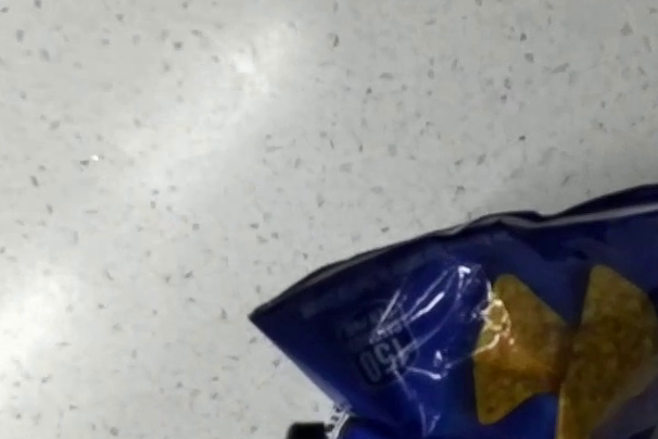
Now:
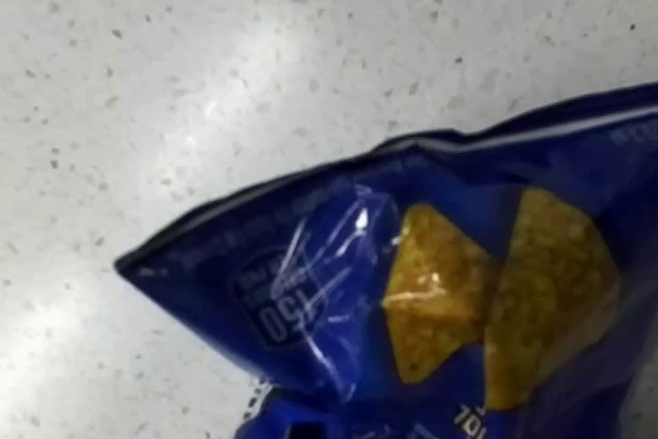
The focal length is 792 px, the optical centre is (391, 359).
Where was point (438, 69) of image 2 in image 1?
[504, 144]
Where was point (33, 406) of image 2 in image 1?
[113, 418]
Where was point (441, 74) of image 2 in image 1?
[506, 148]
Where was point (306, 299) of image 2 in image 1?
[400, 347]
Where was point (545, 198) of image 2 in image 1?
[610, 274]
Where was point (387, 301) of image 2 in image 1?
[475, 354]
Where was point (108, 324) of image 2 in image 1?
[189, 348]
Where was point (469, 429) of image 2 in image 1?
out of view
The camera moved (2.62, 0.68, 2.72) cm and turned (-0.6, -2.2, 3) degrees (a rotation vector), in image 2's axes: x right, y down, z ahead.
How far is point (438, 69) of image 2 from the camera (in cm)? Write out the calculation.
Match in image 1: (504, 144)
Lens distortion: small
With the camera's turn undone = (504, 144) rotated by (0.6, 2.2, -3) degrees = (524, 127)
Parallax in x = 524 - 438 = 86 px
Pixels from centre = 524 - 391 = 133 px
Depth = (focal length * move right - pixels from centre * move ahead) / parallax = (792 * 2.62 - 133 * 2.72) / 86 = (2075.04 - 361.76) / 86 = 1713.28 / 86 = 19.9 cm
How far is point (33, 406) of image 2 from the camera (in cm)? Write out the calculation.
Match in image 1: (113, 418)
Lens distortion: small
With the camera's turn undone = (113, 418) rotated by (0.6, 2.2, -3) degrees = (150, 422)
Parallax in x = 150 - 33 = 117 px
Pixels from centre = 150 - 391 = -241 px
Depth = (focal length * move right - pixels from centre * move ahead) / parallax = (792 * 2.62 - (-241) * 2.72) / 117 = (2075.04 - (-655.52)) / 117 = 2730.56 / 117 = 23.3 cm
